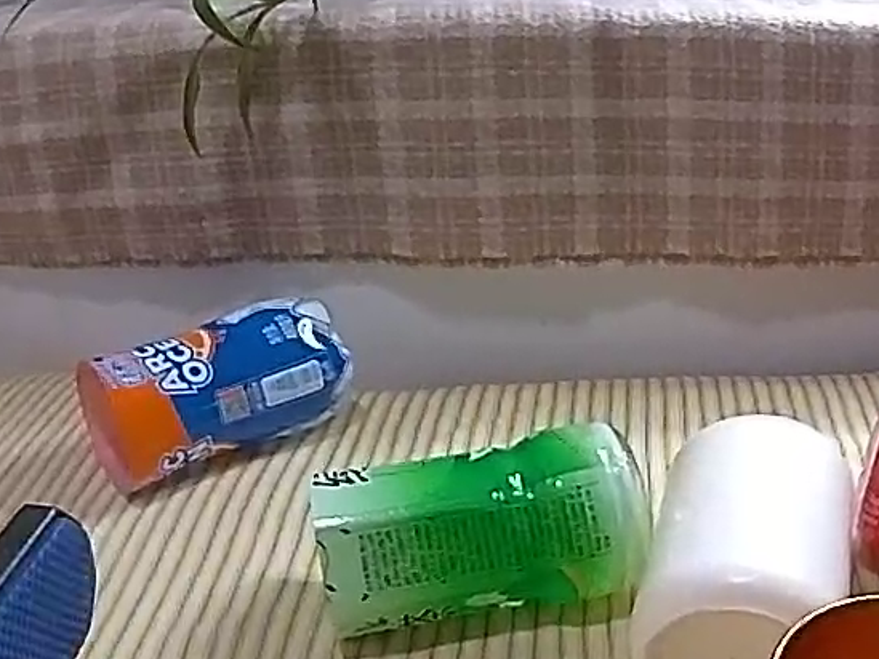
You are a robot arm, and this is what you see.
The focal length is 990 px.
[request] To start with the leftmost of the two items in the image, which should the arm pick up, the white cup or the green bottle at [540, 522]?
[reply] the green bottle
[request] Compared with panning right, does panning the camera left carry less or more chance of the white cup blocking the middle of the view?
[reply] less
